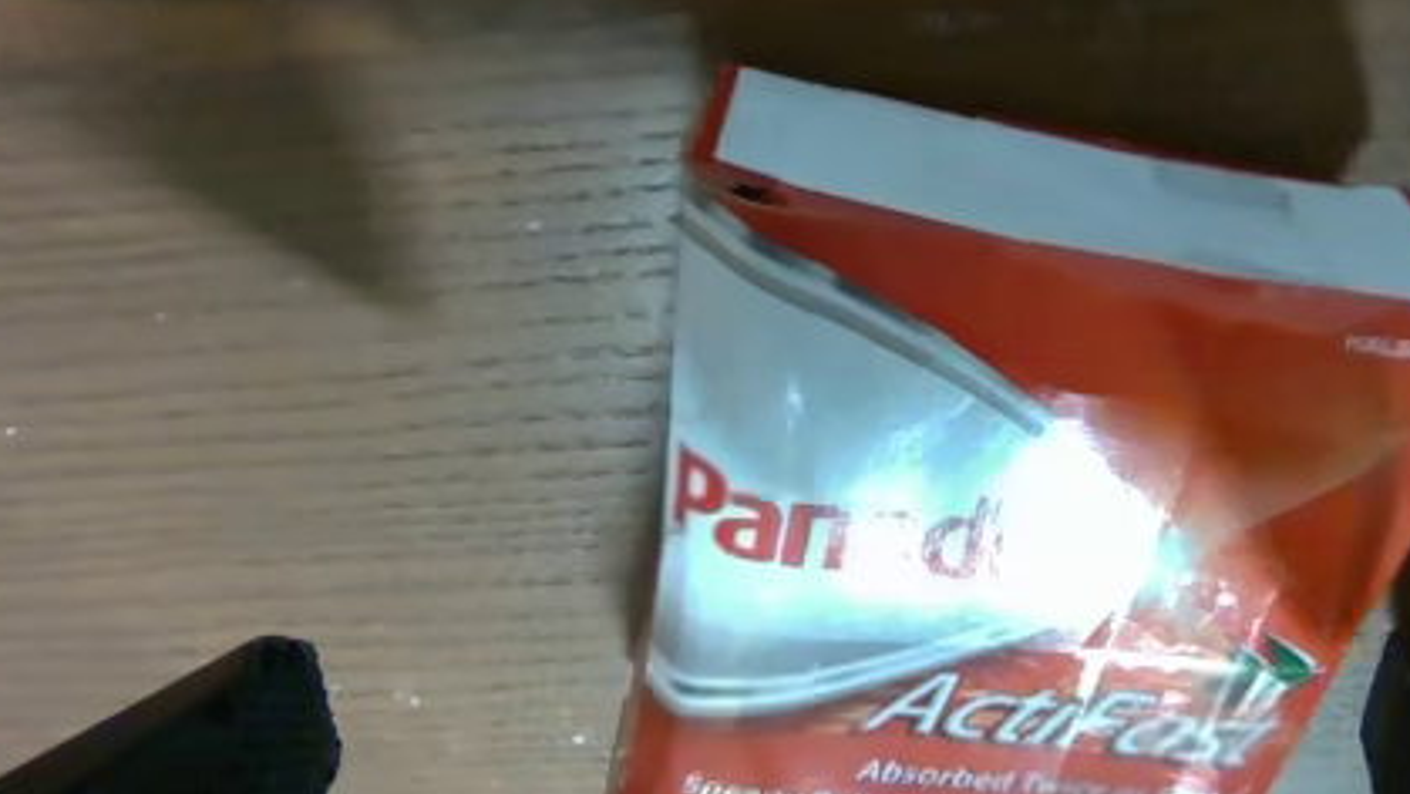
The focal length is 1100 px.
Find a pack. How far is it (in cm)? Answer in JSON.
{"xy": [1088, 378], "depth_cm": 8.7}
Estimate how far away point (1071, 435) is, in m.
0.089
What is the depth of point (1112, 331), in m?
0.087
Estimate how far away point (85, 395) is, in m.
0.129
